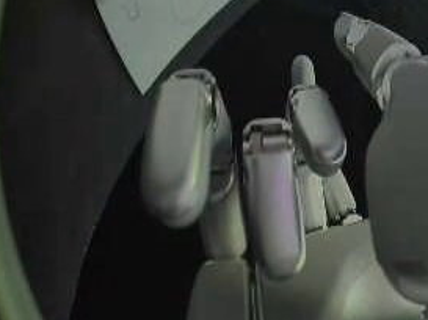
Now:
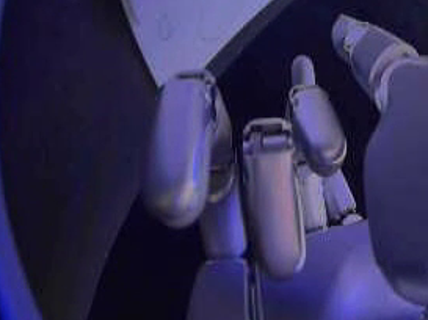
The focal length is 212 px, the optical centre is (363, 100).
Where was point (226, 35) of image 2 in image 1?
[201, 17]
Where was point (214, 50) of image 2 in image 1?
[189, 34]
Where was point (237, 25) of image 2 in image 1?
[213, 7]
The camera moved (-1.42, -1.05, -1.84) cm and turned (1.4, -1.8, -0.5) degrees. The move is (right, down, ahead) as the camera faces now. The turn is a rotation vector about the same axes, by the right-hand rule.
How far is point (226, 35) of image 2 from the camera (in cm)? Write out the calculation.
Same point in image 1: (201, 17)
Lens distortion: too large to triangulate
Estimated depth ≈ 22.5 cm
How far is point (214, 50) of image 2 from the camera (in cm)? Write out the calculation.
Same point in image 1: (189, 34)
Lens distortion: too large to triangulate
Estimated depth ≈ 21.4 cm
